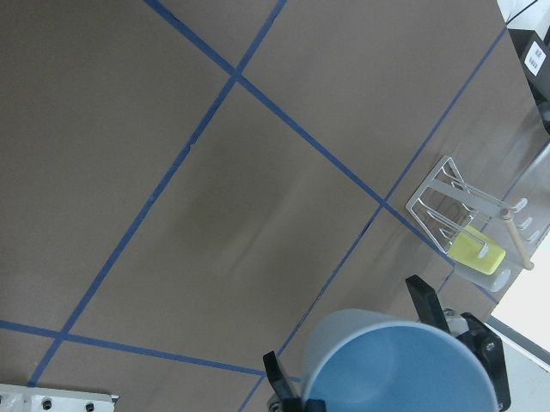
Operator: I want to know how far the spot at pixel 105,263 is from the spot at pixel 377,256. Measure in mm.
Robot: 522
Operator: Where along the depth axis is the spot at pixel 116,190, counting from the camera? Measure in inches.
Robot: 18.4
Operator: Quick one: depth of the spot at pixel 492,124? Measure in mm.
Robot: 841
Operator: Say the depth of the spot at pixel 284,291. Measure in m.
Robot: 0.697
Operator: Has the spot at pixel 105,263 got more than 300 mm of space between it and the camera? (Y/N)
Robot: Y.
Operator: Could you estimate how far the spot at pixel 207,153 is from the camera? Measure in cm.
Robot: 51.1
